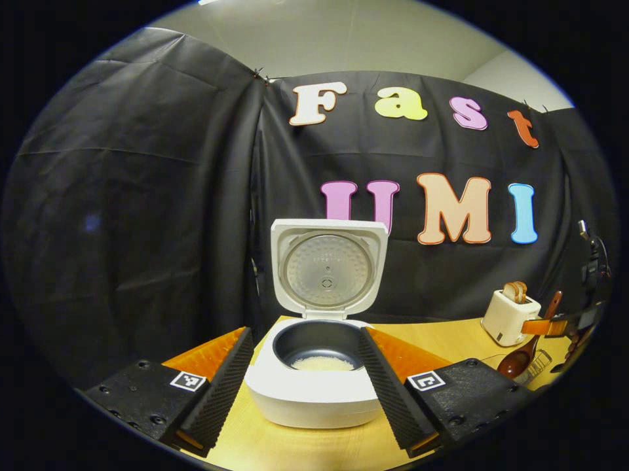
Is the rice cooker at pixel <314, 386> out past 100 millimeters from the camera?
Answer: yes
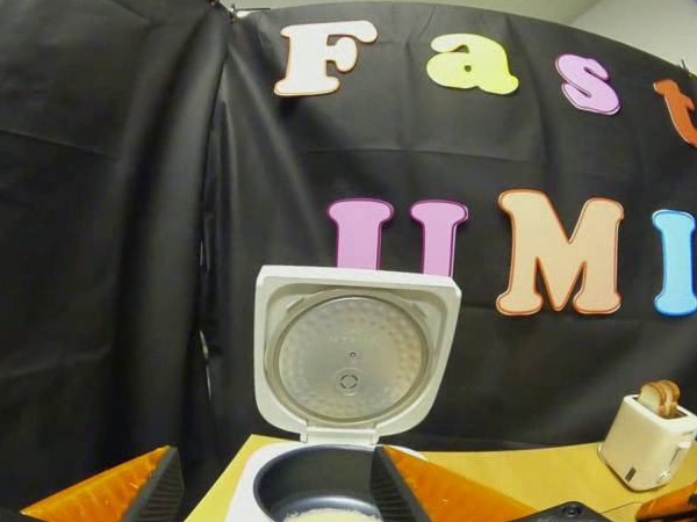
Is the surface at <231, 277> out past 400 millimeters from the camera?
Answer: yes
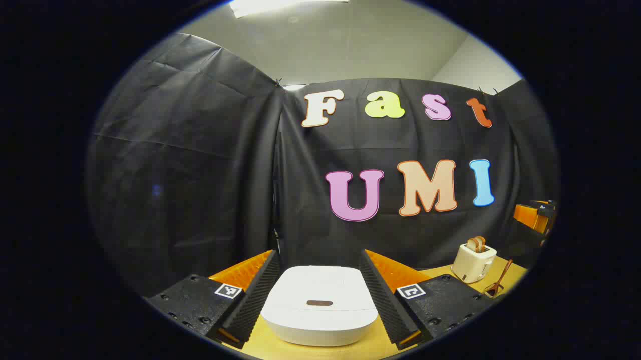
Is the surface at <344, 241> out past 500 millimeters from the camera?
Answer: yes
